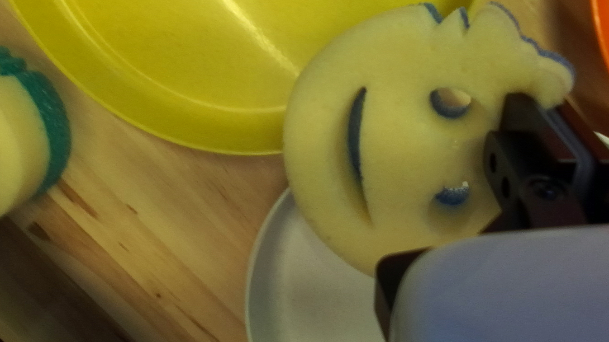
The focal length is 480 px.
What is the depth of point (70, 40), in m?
0.255
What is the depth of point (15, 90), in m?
0.252
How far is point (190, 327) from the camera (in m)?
0.310
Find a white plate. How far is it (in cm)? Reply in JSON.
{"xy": [311, 320], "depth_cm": 29.2}
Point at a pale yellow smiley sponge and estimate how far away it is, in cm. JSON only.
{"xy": [402, 88], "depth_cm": 15.7}
